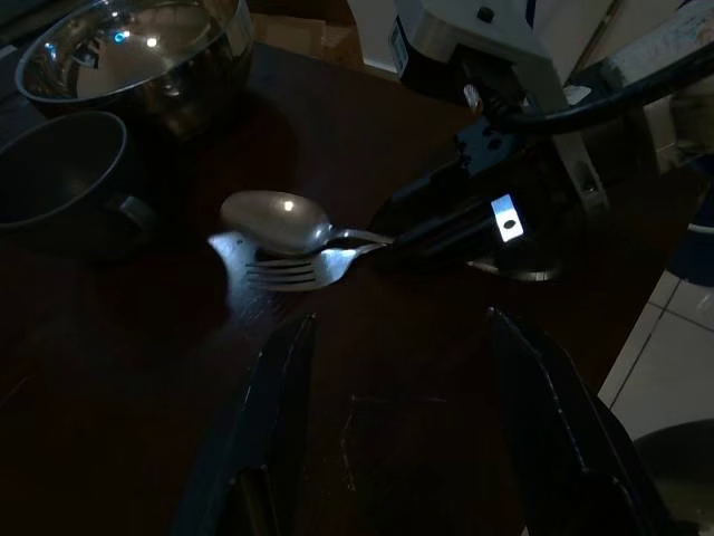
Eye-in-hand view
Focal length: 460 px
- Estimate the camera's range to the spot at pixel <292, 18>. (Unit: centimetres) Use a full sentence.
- Along the camera's viewing axis, the spot at pixel <292, 18> is 112.7 cm out.
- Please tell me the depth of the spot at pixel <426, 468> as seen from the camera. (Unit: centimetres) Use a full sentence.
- The distance from the camera to the spot at pixel <426, 468> is 18.5 cm.
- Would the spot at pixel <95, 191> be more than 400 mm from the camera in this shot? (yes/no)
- no
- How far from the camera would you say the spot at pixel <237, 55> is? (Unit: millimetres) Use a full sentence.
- From the lens, the spot at pixel <237, 55> is about 318 mm away.
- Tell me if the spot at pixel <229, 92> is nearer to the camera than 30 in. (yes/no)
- yes
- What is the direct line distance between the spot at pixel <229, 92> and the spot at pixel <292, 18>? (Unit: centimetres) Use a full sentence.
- The real-world distance between the spot at pixel <229, 92> and the spot at pixel <292, 18> is approximately 94.1 cm.
